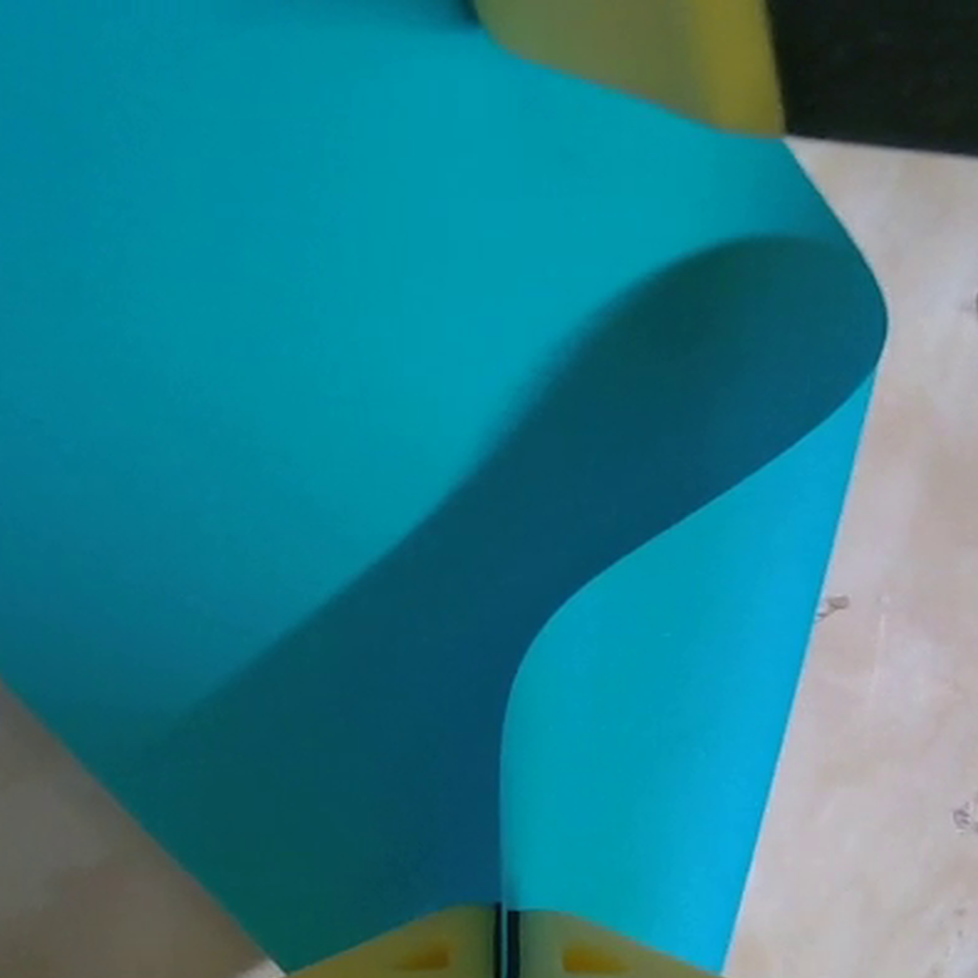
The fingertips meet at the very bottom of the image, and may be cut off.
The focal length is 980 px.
Q1. How far to the side of the end effector does the sheet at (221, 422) lie, in inches?
A1. The side offset from the fingertips to the sheet works out to 1.0 inches left.

Q2. If the hand keeps moving straight where it points, how far until the fingertips are level with the sheet, in inches?
A2. The approach depth from the fingertips to the sheet is about 0.4 inches.

